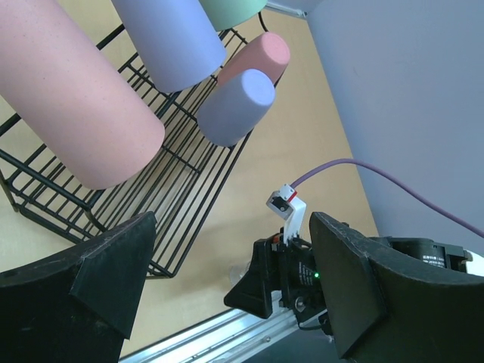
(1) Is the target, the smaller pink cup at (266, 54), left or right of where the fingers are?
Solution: Confirmed: right.
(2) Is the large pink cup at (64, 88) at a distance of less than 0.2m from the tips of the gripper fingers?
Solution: Yes
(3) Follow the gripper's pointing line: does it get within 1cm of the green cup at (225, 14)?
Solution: No
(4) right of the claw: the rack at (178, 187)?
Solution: No
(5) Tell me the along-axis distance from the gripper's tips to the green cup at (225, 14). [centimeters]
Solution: 30.0cm from the fingertips.
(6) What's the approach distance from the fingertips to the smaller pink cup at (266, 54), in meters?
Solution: About 0.305m along the axis.
